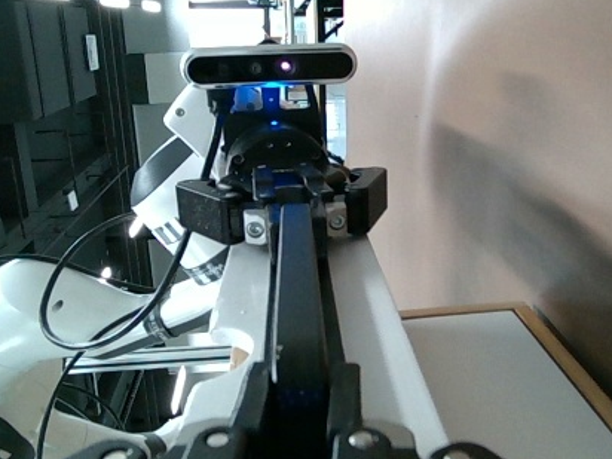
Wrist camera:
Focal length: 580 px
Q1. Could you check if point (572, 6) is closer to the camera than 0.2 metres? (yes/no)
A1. no

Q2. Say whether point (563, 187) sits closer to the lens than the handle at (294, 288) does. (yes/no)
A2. no

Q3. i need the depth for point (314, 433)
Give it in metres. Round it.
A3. 0.14 metres.

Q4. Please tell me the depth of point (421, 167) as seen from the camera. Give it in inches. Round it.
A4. Somewhere near 29 inches.

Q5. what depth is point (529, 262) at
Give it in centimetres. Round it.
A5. Maybe 43 centimetres.

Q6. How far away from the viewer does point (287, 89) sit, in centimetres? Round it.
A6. The depth is 34 centimetres.

